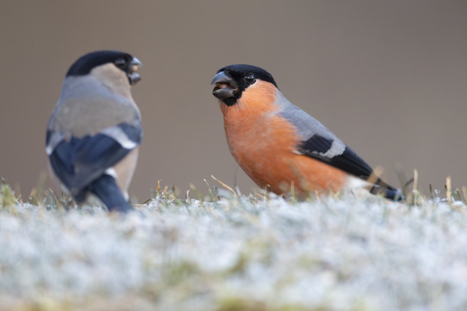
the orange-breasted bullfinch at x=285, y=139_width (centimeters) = 5.3
